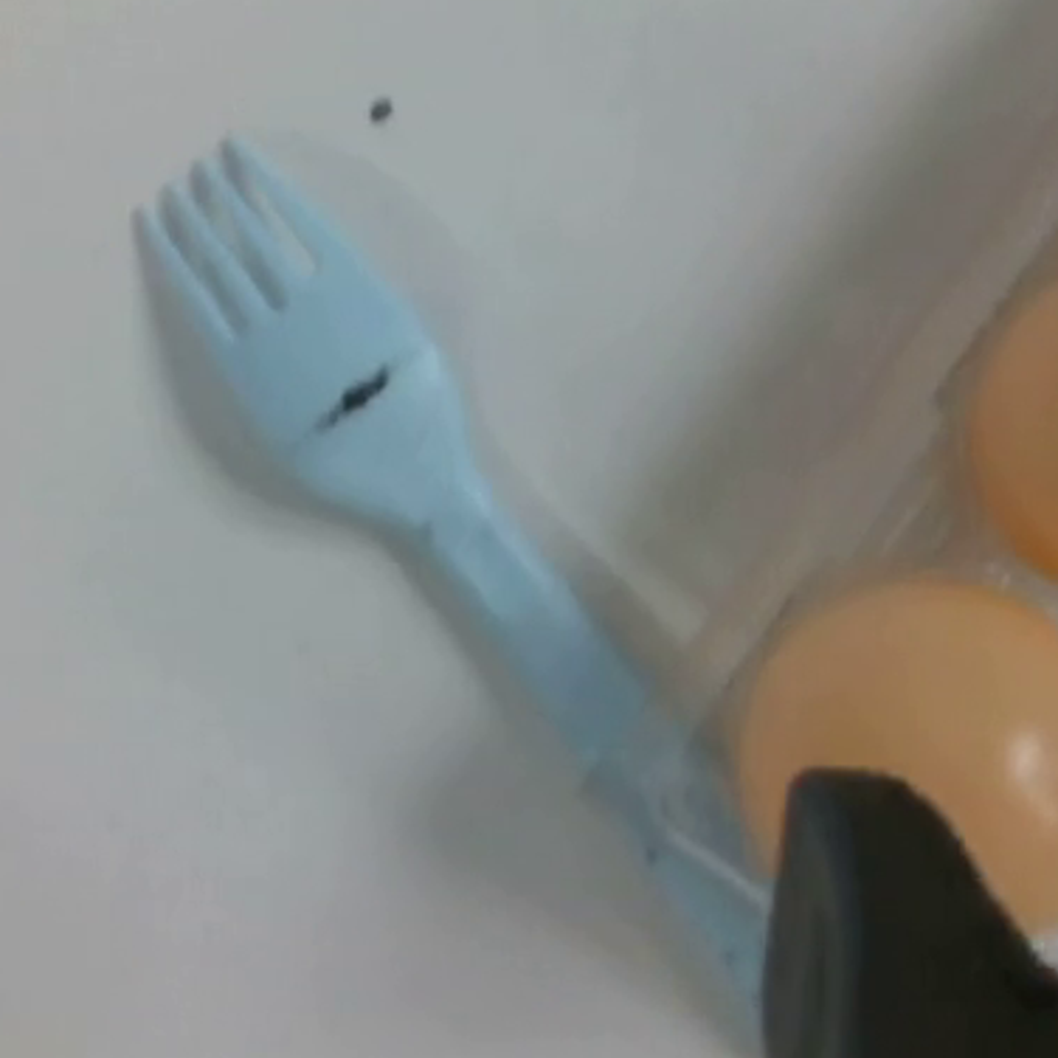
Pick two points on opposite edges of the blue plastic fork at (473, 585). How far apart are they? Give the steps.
Actual size ≈ 14.0 cm
Endpoints: (199, 165), (753, 1013)
Apparent size = sqrt((753 - 199)^2 + (1013 - 165)^2) = 1013 px
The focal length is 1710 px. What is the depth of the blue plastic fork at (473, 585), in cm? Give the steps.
Distance from the camera = focal length * actual size / apparent size = 1710 * 14.0 / 1013 = 23.6 cm
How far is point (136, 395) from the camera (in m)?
0.236
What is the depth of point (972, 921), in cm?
9.0
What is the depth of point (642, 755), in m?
0.241
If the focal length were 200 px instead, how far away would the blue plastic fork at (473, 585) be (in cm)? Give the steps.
Distance from the camera = focal length * actual size / apparent size = 200 * 14.0 / 1013 = 2.8 cm
